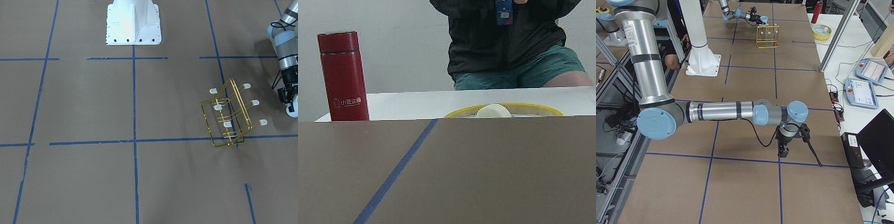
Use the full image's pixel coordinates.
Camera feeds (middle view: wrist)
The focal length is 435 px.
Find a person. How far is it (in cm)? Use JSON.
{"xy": [503, 3], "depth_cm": 146.3}
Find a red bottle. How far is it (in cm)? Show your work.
Pixel: (344, 76)
Edges: (324, 80), (362, 74)
Apparent size = √((362 − 324)² + (80 − 74)²) = 38 px
Actual size ≈ 6.2 cm
Distance from the camera = focal length × actual size ÷ apparent size = 435 × 6.2 ÷ 38 = 71.0 cm
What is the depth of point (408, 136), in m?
0.562
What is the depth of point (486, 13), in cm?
149.1
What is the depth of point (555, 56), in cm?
146.3
